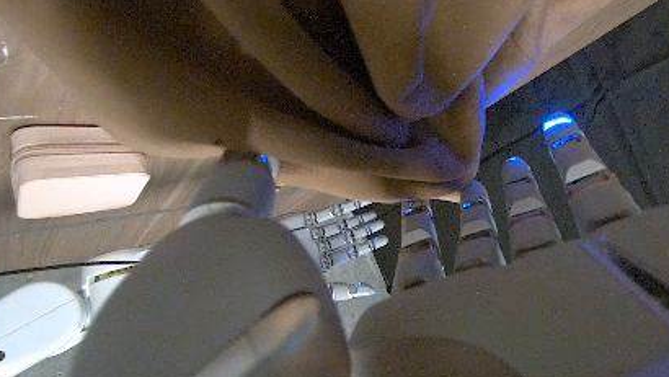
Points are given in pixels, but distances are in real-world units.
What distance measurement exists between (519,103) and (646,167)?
25.2 cm

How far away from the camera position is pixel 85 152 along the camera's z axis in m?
0.35

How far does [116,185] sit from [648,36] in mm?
797

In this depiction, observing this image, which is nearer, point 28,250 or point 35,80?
point 35,80

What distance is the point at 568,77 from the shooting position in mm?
648

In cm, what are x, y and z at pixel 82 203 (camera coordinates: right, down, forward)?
(-24.8, 1.3, 39.2)

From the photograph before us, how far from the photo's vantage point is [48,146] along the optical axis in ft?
1.11

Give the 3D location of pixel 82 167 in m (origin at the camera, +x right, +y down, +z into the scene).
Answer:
(-0.219, -0.018, 0.346)

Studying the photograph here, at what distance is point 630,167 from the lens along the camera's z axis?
0.61m

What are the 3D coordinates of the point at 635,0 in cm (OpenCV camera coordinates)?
(42.7, -24.5, 46.0)

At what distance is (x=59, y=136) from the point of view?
1.133ft

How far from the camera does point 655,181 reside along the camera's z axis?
59.0 cm

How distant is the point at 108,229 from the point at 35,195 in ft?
1.10

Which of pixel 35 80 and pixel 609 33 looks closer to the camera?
pixel 35 80

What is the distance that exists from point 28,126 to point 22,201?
0.202 feet

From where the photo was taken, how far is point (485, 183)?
0.83 m

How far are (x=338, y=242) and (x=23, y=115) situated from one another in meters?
0.38

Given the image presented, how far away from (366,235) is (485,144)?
406 millimetres

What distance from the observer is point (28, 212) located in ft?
1.22

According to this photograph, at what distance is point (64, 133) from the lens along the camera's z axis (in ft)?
1.14
